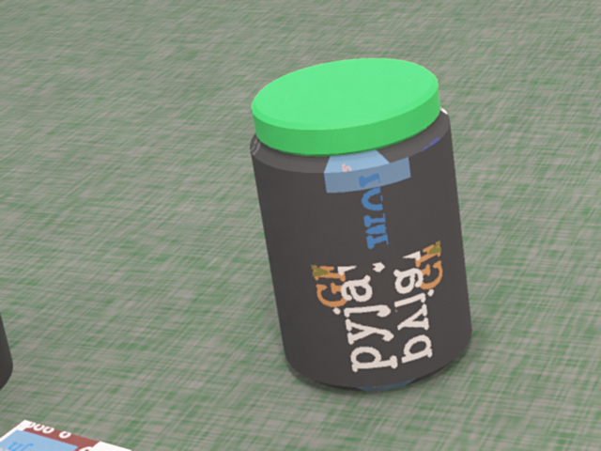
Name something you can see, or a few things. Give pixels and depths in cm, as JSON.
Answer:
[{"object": "jar", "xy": [362, 223], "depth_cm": 62.4}]

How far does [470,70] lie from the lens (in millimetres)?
1029

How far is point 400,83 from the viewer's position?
643 millimetres

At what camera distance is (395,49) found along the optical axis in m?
1.095

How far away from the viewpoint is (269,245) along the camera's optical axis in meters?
0.661

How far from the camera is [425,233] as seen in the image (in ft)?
2.088

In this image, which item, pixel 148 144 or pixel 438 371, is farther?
pixel 148 144

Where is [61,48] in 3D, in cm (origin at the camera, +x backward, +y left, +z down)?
(-121.8, 19.7, -14.6)

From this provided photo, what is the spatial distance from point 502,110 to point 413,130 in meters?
0.344

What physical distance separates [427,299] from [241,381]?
0.335ft

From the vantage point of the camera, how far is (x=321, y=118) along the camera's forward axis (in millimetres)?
617

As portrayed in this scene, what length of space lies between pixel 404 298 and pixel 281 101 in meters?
0.101

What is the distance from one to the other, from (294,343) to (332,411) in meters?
0.037

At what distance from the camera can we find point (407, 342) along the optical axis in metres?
0.651

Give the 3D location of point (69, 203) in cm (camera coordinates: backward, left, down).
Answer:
(-91.5, 14.4, -1.4)

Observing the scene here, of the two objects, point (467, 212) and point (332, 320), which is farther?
point (467, 212)

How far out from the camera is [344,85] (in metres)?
0.651

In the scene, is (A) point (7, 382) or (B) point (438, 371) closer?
(B) point (438, 371)
